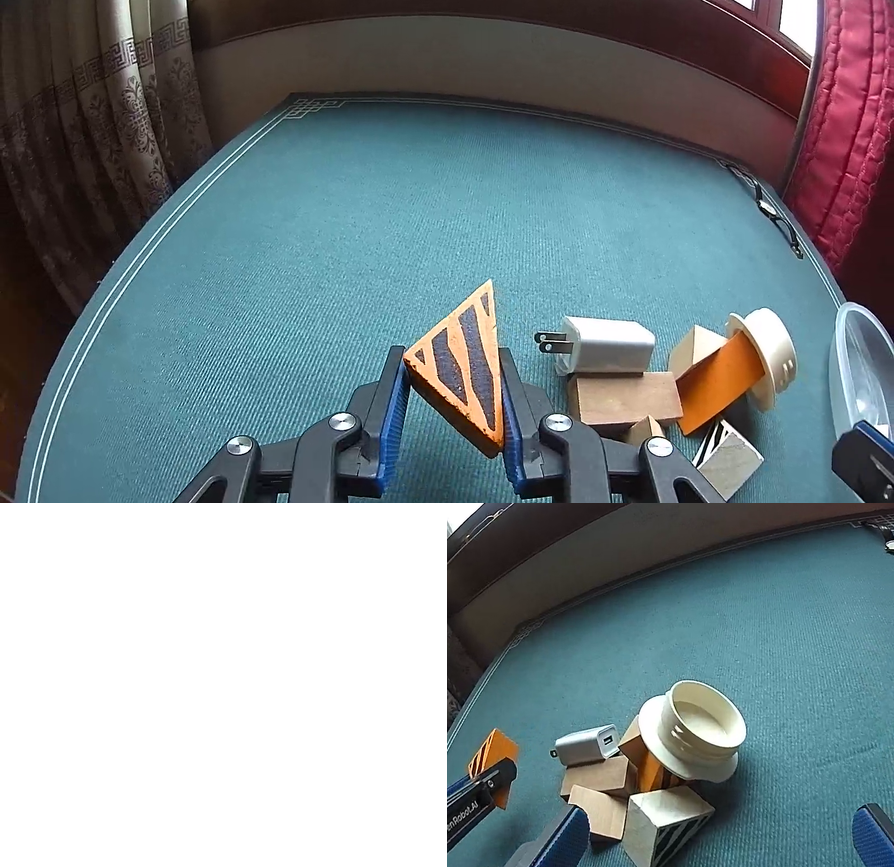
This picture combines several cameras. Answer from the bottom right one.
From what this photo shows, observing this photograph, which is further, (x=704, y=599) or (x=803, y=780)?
(x=704, y=599)

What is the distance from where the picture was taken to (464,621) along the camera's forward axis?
68.5 centimetres

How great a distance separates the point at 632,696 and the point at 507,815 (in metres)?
0.161

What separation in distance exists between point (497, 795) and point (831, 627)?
0.956 feet

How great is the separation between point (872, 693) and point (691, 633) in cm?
19.0

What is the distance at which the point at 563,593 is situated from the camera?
0.607 m

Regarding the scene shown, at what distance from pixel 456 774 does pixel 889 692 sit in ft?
1.583

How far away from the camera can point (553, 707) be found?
0.351m

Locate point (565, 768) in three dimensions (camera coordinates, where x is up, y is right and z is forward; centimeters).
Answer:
(-6.9, -9.2, 26.8)

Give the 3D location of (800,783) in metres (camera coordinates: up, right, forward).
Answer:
(-0.055, 0.072, 0.168)

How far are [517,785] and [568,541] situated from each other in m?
0.429

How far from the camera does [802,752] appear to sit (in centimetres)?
18.1

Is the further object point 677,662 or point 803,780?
point 677,662

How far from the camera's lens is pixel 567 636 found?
482 mm

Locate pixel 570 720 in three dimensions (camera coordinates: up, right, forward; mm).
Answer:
(-33, -100, 317)

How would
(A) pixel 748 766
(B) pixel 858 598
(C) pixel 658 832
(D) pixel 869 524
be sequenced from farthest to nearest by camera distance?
1. (D) pixel 869 524
2. (B) pixel 858 598
3. (A) pixel 748 766
4. (C) pixel 658 832

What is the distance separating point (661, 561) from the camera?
21.09 inches

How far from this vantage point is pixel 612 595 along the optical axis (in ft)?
1.697

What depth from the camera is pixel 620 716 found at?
28.3cm

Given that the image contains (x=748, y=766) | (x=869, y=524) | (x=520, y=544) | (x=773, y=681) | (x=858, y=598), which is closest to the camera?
(x=748, y=766)

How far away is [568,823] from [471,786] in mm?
108

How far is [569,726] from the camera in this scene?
30.9cm

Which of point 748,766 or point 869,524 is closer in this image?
point 748,766
